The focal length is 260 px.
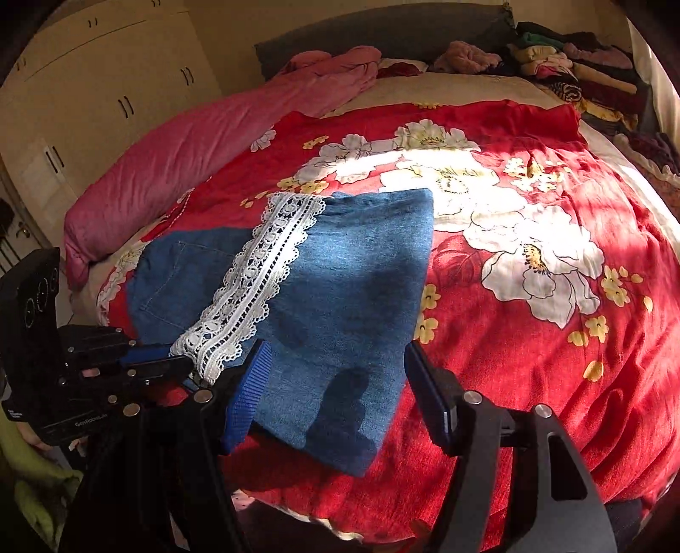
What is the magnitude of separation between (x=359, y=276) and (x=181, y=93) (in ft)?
9.27

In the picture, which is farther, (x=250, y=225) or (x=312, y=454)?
(x=250, y=225)

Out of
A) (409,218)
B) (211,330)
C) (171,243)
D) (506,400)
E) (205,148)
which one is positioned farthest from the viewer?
(205,148)

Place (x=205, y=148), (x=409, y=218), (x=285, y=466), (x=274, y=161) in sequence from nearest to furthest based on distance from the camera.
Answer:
1. (x=285, y=466)
2. (x=409, y=218)
3. (x=274, y=161)
4. (x=205, y=148)

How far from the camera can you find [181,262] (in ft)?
0.91

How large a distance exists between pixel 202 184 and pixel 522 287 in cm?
62.1

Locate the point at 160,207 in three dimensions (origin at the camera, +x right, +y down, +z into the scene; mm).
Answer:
(-443, -183, 530)

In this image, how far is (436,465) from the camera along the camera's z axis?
11.5 cm

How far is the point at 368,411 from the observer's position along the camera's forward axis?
0.466 ft

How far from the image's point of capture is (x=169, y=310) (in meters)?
0.24

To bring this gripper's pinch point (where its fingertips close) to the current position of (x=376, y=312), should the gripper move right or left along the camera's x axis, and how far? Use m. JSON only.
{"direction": "right", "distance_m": 0.026}

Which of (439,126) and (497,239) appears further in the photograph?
(439,126)

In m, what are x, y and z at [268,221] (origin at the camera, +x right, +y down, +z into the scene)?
(-0.067, -0.057, 0.246)

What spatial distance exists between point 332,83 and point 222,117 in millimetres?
541

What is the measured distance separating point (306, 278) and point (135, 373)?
15.6 centimetres

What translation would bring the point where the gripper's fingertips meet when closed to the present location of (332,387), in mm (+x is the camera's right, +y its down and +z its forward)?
(-4, 31, 25)

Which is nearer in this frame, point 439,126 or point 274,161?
point 439,126

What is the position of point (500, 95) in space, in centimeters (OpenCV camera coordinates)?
(59.1, -66.4, 62.3)

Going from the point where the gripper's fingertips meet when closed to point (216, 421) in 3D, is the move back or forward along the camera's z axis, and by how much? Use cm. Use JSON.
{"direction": "back", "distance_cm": 6.1}

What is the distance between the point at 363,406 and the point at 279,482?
9.9cm

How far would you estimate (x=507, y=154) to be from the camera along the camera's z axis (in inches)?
11.95

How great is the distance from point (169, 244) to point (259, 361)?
0.878ft

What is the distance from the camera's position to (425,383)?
8.8cm

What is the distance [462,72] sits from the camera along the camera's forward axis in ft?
3.47

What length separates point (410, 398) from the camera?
14.7 cm

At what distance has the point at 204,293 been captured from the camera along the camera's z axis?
249mm

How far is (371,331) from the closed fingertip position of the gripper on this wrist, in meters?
0.05
